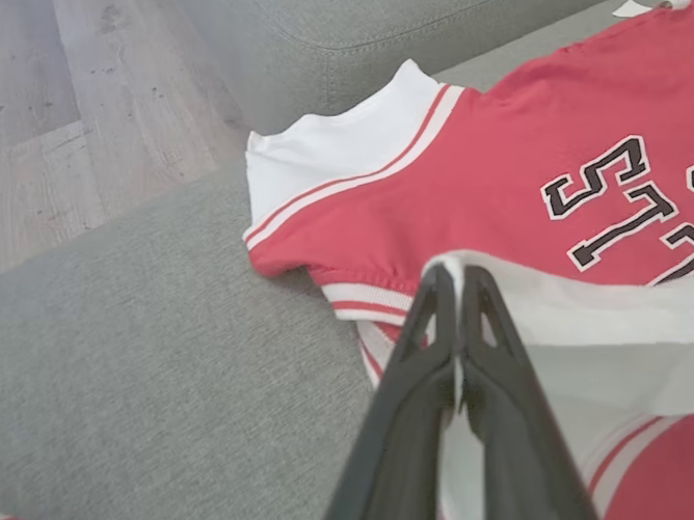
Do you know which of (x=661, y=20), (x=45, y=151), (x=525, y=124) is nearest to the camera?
(x=525, y=124)

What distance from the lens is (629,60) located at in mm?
297

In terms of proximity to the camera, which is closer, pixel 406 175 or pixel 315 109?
pixel 406 175

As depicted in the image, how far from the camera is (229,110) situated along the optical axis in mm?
991

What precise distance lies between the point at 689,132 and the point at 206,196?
0.925ft

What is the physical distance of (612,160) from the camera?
0.249 m

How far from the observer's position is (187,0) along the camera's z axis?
29.79 inches

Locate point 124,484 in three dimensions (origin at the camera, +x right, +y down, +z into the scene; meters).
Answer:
(-0.085, 0.087, 0.219)

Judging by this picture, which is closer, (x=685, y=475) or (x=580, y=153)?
(x=685, y=475)

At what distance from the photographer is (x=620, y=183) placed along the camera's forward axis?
24.0 cm

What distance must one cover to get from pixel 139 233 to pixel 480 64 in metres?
0.248

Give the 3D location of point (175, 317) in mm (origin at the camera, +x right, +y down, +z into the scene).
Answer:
(-80, 27, 265)

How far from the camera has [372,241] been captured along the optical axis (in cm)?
23.5

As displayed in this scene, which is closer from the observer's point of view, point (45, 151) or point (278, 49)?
point (278, 49)

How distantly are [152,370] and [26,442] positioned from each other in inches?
2.19

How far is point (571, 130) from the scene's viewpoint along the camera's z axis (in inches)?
10.53

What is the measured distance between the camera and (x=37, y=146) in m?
1.024

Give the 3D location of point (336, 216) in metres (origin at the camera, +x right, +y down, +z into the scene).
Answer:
(-0.004, -0.021, 0.251)

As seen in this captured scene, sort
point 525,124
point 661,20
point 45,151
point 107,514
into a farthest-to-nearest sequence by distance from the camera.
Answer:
1. point 45,151
2. point 661,20
3. point 525,124
4. point 107,514

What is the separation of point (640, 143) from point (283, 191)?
0.650 feet

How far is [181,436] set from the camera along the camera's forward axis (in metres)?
0.224

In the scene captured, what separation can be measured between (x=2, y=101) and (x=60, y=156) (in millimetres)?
269

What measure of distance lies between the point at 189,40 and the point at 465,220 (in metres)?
1.093
